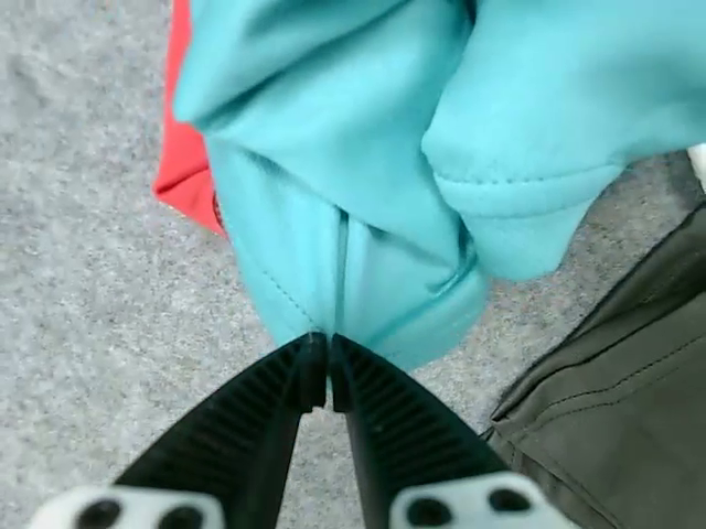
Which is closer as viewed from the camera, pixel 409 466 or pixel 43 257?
pixel 409 466

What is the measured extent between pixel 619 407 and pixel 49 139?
234mm

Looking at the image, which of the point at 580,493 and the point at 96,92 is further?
the point at 580,493

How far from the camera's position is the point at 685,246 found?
0.591ft

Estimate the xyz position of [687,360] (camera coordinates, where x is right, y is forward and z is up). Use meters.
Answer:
(0.135, 0.195, -0.039)

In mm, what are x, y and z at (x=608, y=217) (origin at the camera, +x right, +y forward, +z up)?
(94, 178, 15)

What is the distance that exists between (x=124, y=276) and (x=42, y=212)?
0.035 m

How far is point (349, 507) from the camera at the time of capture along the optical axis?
8.59 inches

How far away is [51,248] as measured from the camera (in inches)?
7.12

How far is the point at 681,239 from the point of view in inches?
7.06

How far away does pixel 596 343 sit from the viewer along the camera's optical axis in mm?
193

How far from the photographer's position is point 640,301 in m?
0.187

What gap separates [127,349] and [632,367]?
0.641 ft

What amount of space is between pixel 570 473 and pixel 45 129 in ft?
0.790

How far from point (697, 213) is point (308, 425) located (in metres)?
0.164

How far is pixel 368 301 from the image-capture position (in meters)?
0.140

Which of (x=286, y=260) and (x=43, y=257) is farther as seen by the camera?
(x=43, y=257)

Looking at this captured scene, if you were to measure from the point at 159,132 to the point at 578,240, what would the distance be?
150mm

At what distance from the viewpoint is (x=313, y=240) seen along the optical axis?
13.1 cm

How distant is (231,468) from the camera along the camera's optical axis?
84mm

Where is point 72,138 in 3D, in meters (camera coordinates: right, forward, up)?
(-0.090, 0.169, 0.041)

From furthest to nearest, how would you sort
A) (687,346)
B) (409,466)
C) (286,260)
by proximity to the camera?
(687,346) → (286,260) → (409,466)

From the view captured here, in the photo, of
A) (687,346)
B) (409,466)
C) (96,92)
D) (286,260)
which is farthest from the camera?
(687,346)
